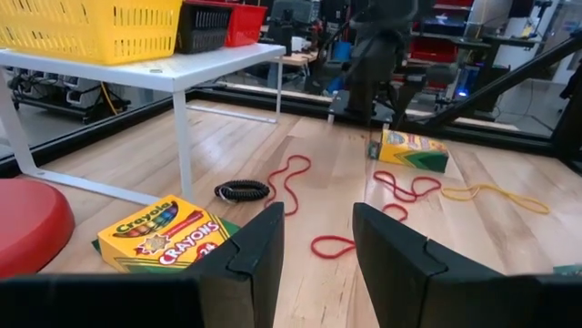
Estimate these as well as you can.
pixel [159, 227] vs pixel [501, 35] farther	Pixel [501, 35]
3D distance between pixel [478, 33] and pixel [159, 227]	4.01 meters
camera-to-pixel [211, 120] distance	0.55 meters
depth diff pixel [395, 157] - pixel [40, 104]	-2.02 meters
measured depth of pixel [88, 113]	2.42 meters
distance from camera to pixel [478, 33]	3.25 meters
